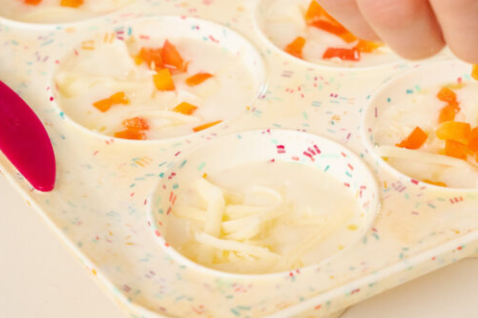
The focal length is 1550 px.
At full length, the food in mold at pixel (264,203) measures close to 2.7 inches.
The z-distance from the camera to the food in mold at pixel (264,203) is 18.9 inches.
